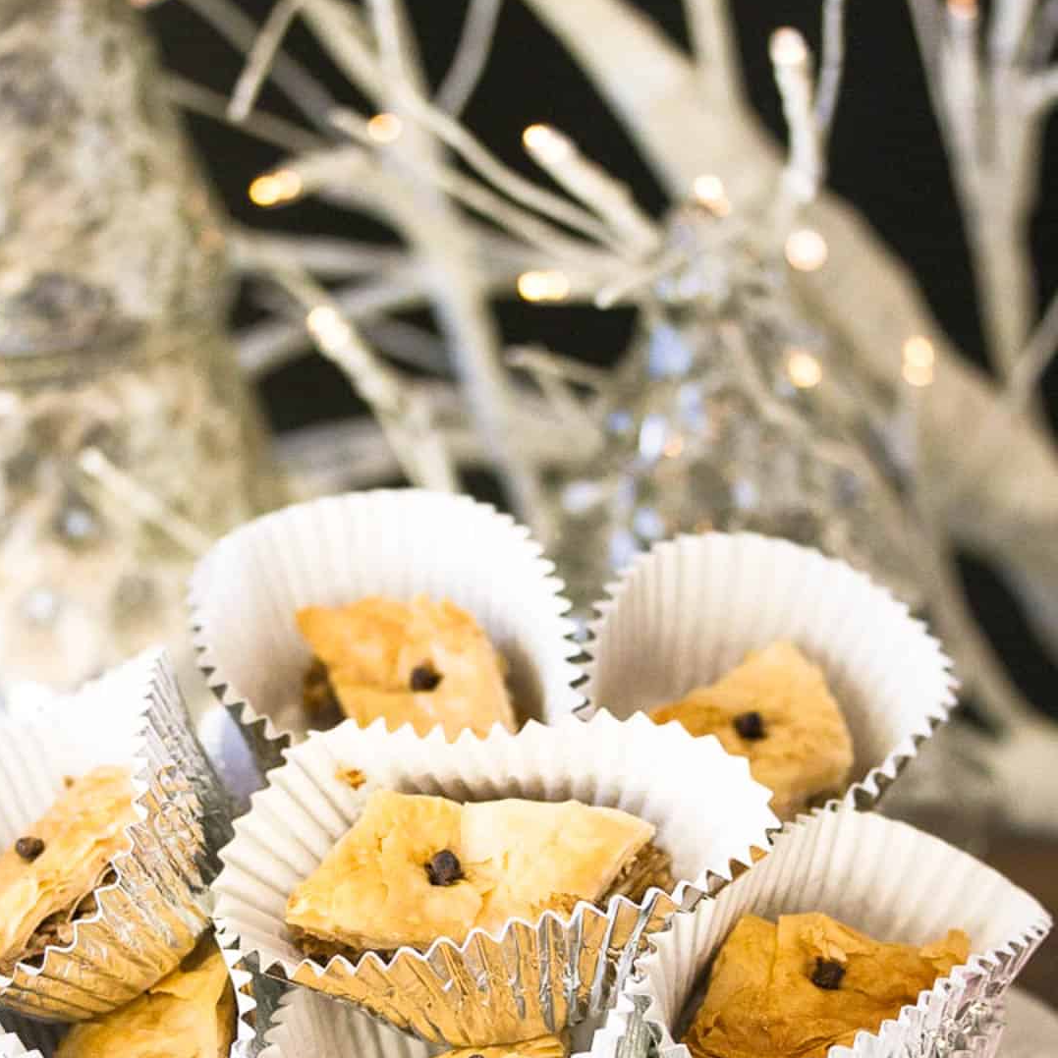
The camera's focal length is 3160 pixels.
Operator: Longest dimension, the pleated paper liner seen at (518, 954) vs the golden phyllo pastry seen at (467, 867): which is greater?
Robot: pleated paper liner
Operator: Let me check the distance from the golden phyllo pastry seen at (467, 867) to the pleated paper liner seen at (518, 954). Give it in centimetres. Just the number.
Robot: 2.0
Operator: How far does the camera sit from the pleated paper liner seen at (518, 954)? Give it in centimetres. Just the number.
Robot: 39.1
